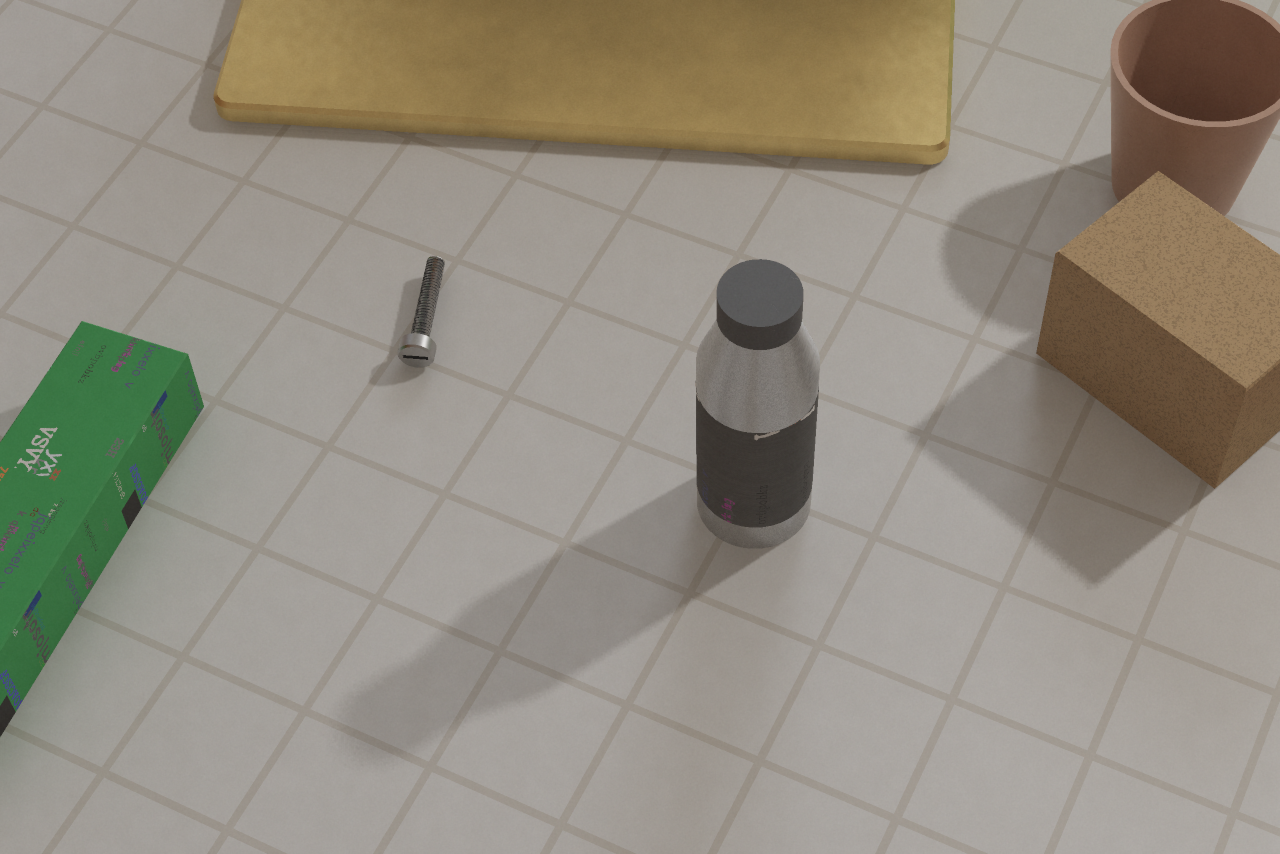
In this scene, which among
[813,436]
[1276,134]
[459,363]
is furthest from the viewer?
[1276,134]

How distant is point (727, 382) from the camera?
2.607 feet

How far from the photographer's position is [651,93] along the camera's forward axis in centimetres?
99.5

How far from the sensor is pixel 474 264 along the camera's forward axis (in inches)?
37.65

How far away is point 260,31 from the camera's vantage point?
102.4cm

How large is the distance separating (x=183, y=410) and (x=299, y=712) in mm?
140

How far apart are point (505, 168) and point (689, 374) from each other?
139 mm

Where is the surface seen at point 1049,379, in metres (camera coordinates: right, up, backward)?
(0.165, 0.019, -0.914)

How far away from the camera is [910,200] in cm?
97.1

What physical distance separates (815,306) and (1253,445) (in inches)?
7.28

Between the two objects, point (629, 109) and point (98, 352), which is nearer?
point (98, 352)

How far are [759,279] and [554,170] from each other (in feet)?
0.746

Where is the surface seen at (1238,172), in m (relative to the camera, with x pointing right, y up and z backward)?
(0.245, 0.104, -0.926)

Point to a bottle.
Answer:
[756, 408]

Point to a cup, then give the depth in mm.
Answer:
(1194,82), 961 mm

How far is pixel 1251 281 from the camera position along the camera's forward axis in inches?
33.77

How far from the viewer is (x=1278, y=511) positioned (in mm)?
874

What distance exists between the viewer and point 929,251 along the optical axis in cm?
95.5

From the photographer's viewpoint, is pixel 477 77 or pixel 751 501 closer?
pixel 751 501
